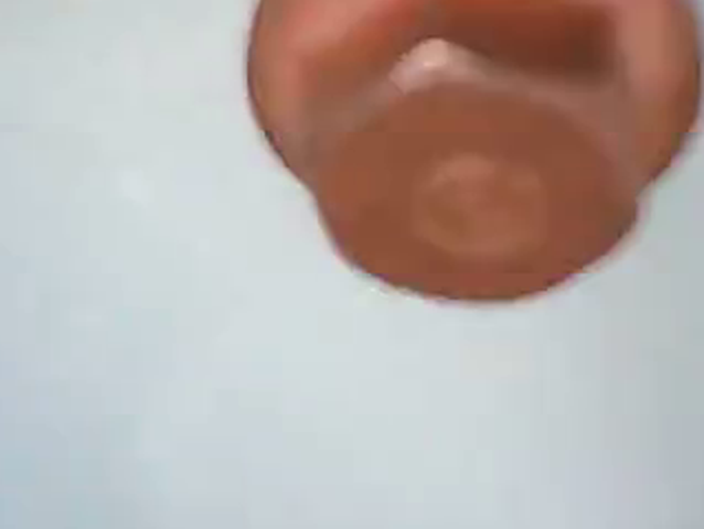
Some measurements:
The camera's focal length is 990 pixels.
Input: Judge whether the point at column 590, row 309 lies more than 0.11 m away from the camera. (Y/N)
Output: Y.
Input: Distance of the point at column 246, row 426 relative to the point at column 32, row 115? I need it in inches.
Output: Just about 2.6 in.
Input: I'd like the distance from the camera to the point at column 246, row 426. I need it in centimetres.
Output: 17.8 cm, roughly.
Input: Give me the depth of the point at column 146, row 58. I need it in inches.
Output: About 6.4 in from the camera.
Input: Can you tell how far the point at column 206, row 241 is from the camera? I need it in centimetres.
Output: I'd say 16.9 cm.
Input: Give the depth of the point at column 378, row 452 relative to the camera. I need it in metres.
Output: Its depth is about 0.177 m.
